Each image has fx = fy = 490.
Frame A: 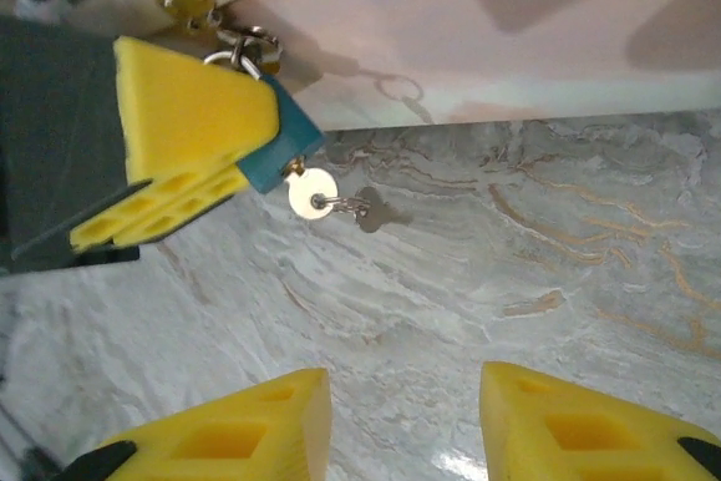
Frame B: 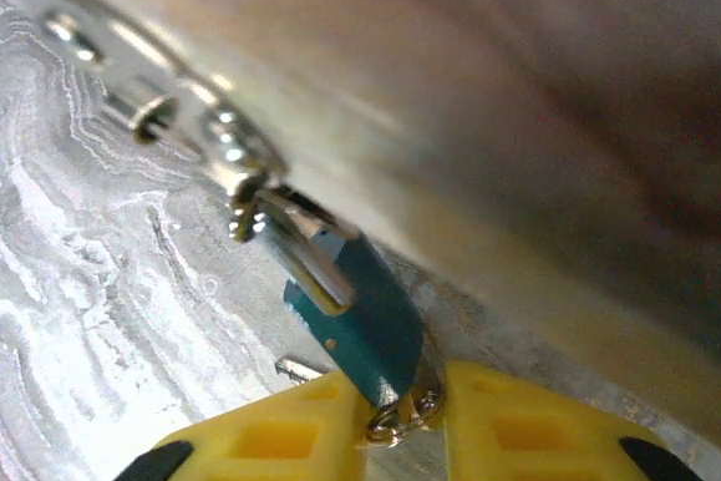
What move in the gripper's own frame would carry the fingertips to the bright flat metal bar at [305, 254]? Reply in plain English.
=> The end effector reaches the bright flat metal bar at [305, 254] with its fingertips after moving 1.4 centimetres to the left, 3.7 centimetres up and 1.1 centimetres back.
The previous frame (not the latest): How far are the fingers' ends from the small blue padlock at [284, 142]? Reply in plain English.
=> The distance separating the small blue padlock at [284, 142] from the fingertips is 7.3 centimetres.
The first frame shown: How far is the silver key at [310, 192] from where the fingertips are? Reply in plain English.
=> The distance from the fingertips to the silver key at [310, 192] is 6.4 centimetres.
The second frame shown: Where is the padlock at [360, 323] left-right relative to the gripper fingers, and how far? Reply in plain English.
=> Relative to the jaws, the side-to-side position of the padlock at [360, 323] is 0.7 centimetres to the left.
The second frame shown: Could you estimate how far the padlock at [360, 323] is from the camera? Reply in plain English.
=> As far as I can tell, the padlock at [360, 323] is 7.5 centimetres from the camera.
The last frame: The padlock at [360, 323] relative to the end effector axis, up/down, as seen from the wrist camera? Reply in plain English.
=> In the end effector frame, the vertical misalignment between the approach axis and the padlock at [360, 323] is 2.4 centimetres up.
